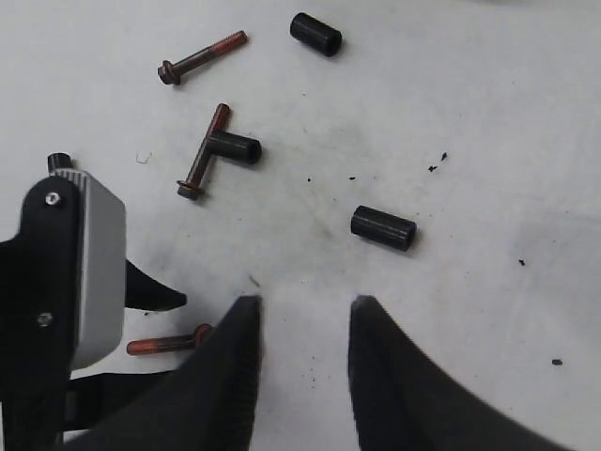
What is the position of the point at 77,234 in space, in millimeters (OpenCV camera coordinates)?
(-76, 9, 154)

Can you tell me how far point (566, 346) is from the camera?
8.87 inches

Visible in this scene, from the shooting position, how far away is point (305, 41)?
32.1 centimetres

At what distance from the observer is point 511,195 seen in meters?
0.252

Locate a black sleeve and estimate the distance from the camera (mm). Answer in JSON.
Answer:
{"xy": [383, 227], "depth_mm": 260}

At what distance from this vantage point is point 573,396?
219mm

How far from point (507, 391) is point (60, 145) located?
0.393m

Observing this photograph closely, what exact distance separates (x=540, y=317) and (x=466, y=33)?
0.559 feet

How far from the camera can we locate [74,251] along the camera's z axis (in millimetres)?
151

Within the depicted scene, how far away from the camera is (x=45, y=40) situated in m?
0.457

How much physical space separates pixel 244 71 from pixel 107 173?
0.142 meters

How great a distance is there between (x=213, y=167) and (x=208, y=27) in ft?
0.398

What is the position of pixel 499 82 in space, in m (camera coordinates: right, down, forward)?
(0.112, -0.072, 0.269)

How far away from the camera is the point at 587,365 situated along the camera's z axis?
220 millimetres

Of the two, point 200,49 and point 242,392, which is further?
point 200,49

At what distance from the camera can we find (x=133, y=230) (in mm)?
353

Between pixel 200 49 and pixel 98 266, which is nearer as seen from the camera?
pixel 98 266

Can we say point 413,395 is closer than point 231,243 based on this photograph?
Yes
